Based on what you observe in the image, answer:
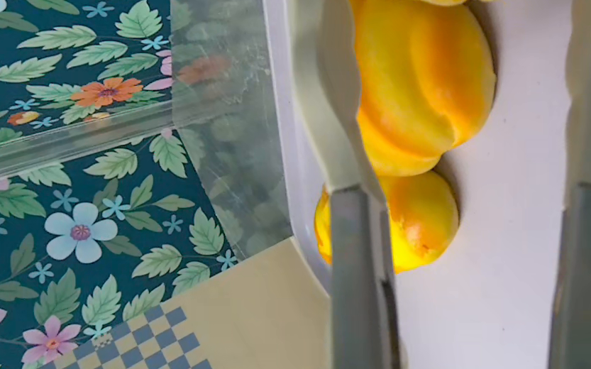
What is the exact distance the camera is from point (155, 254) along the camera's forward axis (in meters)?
0.92

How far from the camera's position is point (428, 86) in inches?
5.75

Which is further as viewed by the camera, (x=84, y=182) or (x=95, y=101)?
(x=84, y=182)

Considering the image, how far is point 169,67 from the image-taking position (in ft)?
2.68

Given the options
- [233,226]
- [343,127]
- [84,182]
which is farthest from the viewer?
[84,182]

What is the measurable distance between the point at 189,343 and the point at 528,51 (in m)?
0.35

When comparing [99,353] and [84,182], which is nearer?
[99,353]

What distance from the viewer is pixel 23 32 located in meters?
0.64

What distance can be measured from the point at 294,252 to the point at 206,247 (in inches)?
19.49

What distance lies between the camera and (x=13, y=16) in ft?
2.02

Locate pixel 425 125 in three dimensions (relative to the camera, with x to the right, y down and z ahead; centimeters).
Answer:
(4.2, -1.8, 15.1)

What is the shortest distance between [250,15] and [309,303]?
0.741 ft

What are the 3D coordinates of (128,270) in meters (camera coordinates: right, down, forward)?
(-0.245, 0.129, 0.906)

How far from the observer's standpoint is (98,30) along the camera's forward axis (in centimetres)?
67.5

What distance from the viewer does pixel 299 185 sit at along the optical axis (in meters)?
0.39

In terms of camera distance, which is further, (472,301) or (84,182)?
(84,182)

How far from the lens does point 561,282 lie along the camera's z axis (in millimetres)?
62

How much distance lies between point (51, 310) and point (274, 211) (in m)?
0.51

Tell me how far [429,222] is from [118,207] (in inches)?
31.57

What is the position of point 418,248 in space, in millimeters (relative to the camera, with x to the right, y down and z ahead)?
(52, 25, 196)

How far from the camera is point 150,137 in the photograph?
0.96m

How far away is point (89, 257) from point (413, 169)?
2.660 ft

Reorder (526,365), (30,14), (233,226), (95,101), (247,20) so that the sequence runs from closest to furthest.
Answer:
(526,365), (247,20), (30,14), (233,226), (95,101)
